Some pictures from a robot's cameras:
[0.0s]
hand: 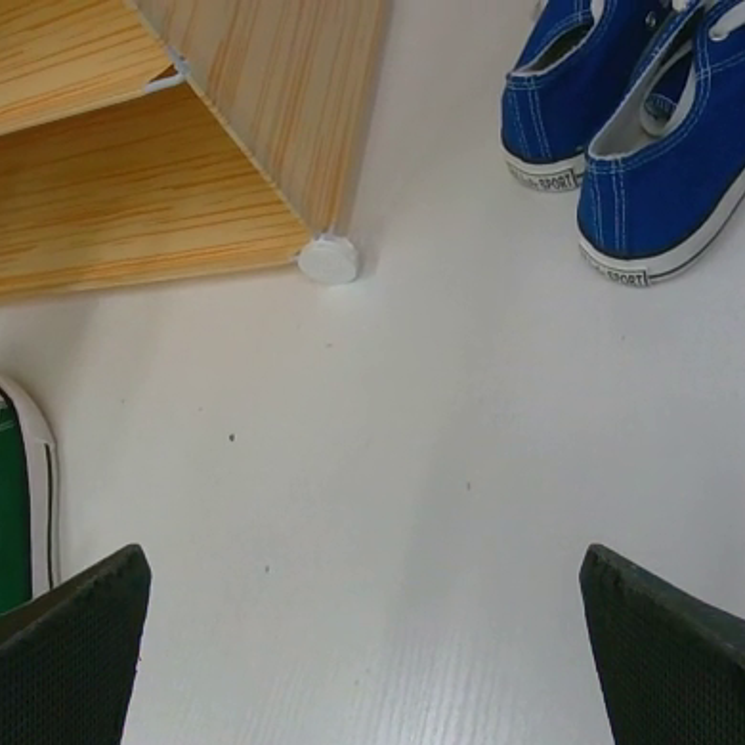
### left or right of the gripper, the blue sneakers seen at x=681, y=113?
Right.

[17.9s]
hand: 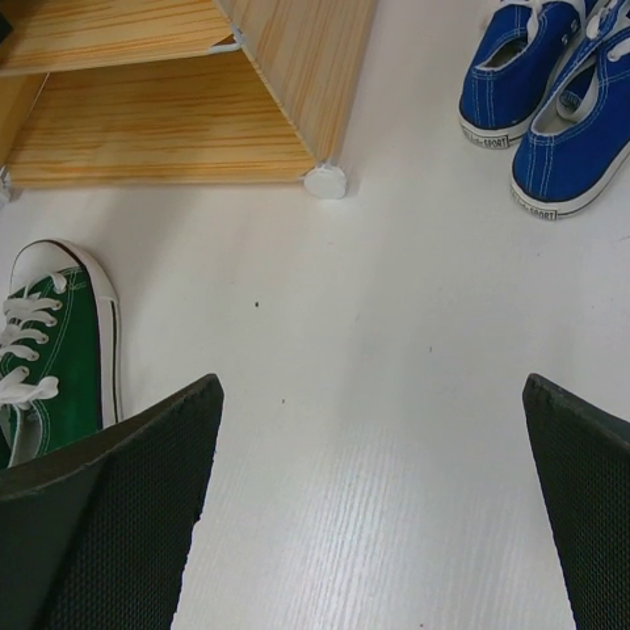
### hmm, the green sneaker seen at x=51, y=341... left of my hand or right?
Left.

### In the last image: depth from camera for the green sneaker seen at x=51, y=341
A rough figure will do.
~414 mm.

